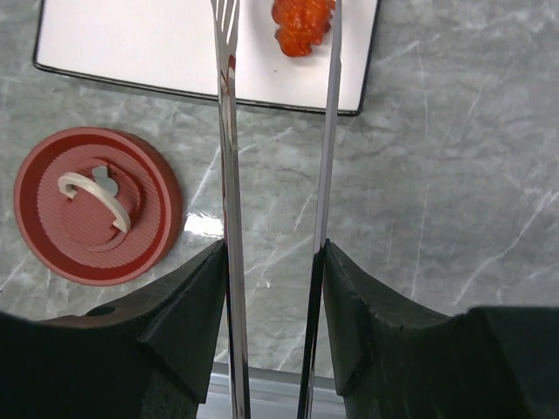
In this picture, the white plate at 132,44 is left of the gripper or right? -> Going by the photo, left.
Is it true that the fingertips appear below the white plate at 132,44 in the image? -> Yes.
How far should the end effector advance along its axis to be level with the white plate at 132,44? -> About 0.144 metres along the axis.
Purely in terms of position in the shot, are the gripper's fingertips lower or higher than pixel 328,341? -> The gripper's fingertips are higher in the shot.
